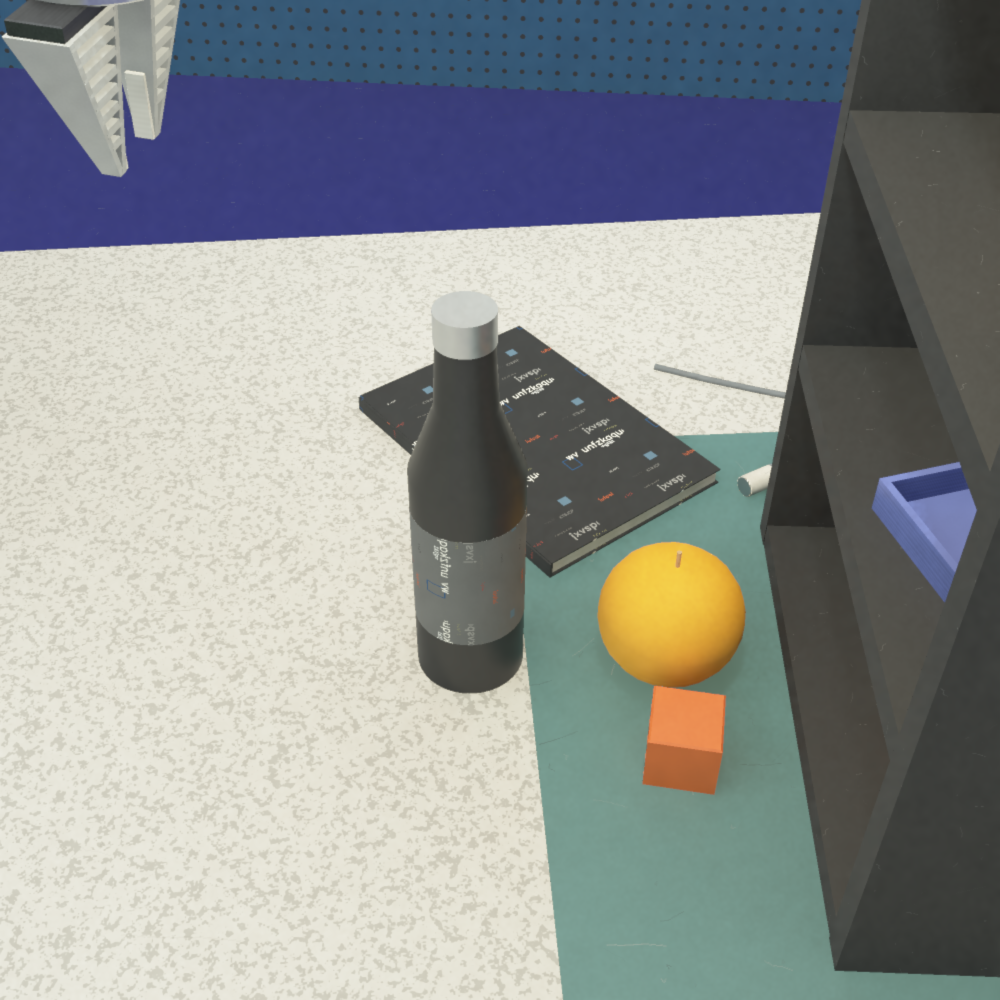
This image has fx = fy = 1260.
[INFO] the book near 566,449-the bottle near 468,509 closer to camera: bottle
[INFO] the block near 684,740–the book near 566,449 distance (millimetres): 263
[INFO] farther from camera (the point at 690,315 vs the block near 684,740): point at 690,315
[INFO] estimated depth of the point at 817,765 (millimetres): 639
